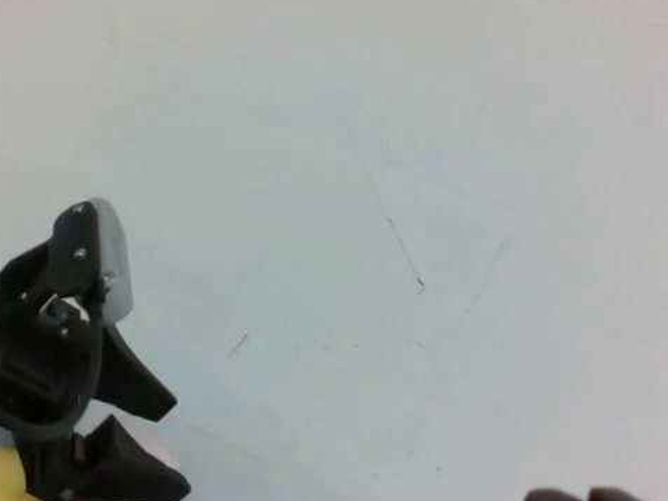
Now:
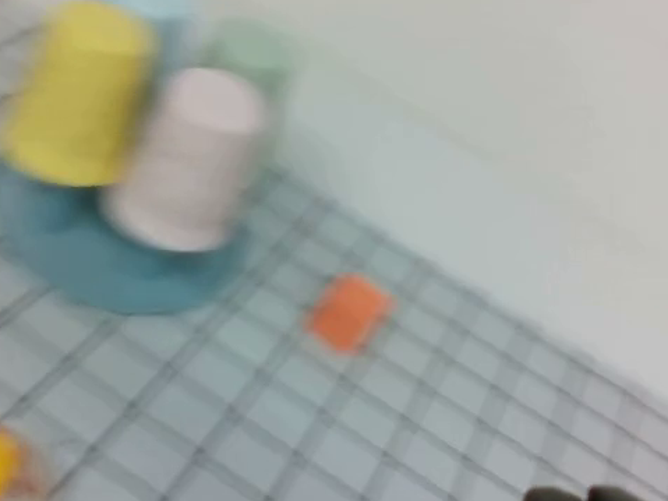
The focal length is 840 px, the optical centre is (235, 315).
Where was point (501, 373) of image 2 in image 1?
out of view
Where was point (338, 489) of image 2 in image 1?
out of view
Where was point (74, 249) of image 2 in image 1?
out of view
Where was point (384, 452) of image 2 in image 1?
out of view
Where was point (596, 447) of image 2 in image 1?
out of view
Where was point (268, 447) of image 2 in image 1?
out of view
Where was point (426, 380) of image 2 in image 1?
out of view
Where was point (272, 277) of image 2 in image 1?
out of view
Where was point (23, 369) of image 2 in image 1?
out of view
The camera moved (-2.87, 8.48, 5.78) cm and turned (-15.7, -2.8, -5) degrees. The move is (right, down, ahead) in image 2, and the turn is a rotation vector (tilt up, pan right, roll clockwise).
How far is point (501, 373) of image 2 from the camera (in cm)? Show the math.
Match in image 1: out of view, so can't triangulate
Depth by eye ≈ 59.5 cm
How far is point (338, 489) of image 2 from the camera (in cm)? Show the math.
Match in image 1: out of view, so can't triangulate
Depth by eye ≈ 47.7 cm
